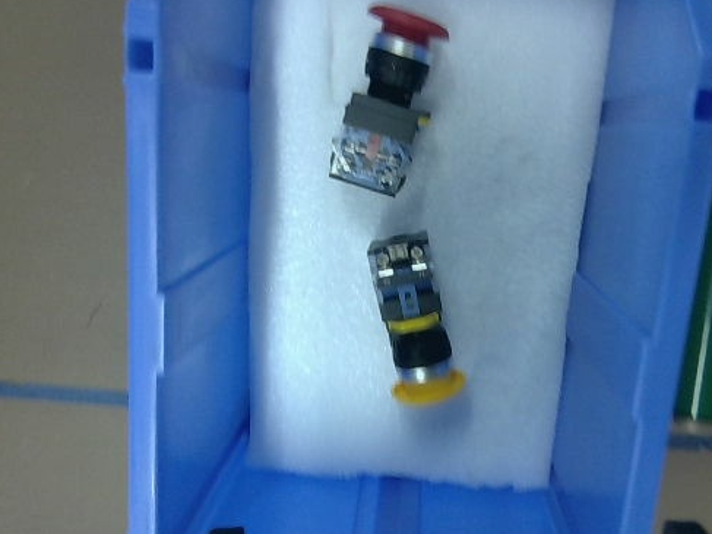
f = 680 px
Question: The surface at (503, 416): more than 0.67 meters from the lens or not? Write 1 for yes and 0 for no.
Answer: 0

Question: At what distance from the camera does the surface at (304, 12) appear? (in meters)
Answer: 0.330 meters

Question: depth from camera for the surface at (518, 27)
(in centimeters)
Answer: 32.2 centimeters

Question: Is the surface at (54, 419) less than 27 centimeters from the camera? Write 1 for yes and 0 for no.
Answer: 0

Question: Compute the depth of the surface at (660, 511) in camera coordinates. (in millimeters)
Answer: 393 millimeters

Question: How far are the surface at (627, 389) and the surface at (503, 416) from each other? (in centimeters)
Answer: 11.5 centimeters

